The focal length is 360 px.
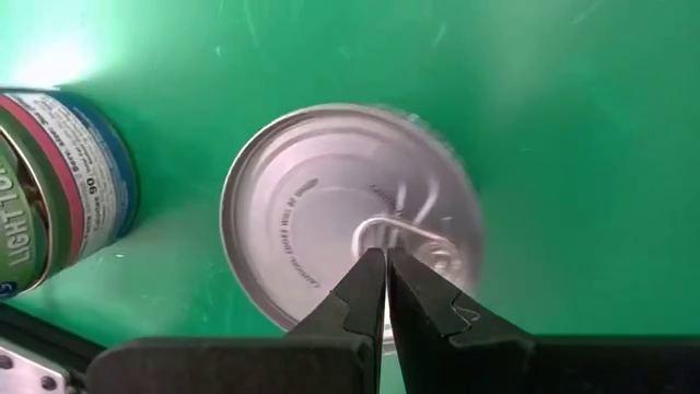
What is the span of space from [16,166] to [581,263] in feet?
0.662

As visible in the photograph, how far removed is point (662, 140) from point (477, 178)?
57mm

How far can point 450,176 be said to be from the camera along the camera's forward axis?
4.68 inches

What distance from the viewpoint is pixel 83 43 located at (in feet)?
0.495

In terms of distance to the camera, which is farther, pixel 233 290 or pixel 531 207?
pixel 233 290

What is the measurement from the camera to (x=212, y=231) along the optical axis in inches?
6.60

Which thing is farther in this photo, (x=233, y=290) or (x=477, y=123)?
(x=233, y=290)

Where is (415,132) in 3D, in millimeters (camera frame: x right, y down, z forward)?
(20, -22, 117)

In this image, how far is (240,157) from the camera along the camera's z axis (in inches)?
4.97

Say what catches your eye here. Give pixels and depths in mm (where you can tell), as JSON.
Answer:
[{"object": "silvery-lidded can", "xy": [350, 213], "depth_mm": 122}, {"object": "pull ring", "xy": [399, 228]}, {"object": "green mat", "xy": [569, 131], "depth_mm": 116}]

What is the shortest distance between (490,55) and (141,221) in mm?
172

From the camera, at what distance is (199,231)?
0.555 ft

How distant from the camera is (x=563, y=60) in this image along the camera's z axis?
0.111 metres

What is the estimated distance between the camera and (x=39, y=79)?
162mm

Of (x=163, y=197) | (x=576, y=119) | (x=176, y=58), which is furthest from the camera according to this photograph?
(x=163, y=197)

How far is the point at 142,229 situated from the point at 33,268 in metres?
0.051

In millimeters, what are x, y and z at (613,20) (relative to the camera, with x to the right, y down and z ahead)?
(77, -54, 104)

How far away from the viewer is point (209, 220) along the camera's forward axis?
0.543 feet
